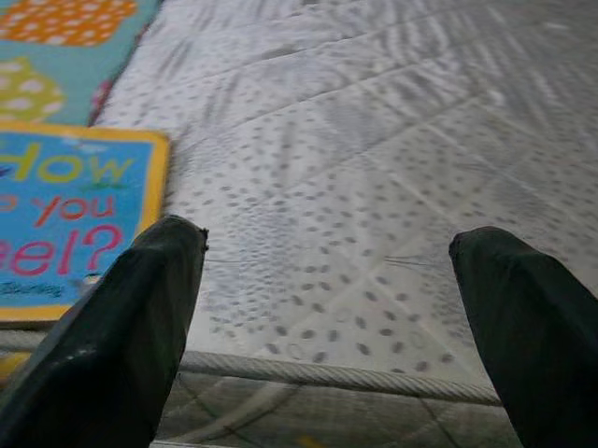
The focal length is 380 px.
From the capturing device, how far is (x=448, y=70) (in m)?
0.51

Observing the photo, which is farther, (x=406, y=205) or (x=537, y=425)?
(x=406, y=205)

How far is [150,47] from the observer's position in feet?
1.49

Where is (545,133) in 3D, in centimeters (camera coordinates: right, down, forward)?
(28.2, -10.2, 43.4)

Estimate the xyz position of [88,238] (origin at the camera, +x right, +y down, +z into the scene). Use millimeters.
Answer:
(-143, 11, 261)

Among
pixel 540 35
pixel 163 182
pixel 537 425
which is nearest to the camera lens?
pixel 537 425

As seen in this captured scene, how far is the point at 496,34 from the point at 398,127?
0.37 meters

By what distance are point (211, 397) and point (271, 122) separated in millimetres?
260

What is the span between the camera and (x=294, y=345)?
0.770 feet

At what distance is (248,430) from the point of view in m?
0.23

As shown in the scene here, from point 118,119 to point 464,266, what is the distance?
0.36 metres

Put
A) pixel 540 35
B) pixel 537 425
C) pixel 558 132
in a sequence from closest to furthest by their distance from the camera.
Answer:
pixel 537 425
pixel 558 132
pixel 540 35

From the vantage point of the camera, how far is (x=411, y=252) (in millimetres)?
294

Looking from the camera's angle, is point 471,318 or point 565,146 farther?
point 565,146

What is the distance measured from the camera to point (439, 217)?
0.32 m

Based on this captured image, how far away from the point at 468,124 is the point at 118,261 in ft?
1.42

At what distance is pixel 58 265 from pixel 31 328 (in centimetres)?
4.0

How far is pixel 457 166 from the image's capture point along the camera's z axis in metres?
0.37

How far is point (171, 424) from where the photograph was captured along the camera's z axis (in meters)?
0.23

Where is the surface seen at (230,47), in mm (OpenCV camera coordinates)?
(-85, -220, 478)

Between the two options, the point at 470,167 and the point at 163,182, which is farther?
the point at 470,167

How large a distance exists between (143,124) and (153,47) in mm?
152

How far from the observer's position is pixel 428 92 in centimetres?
46.2
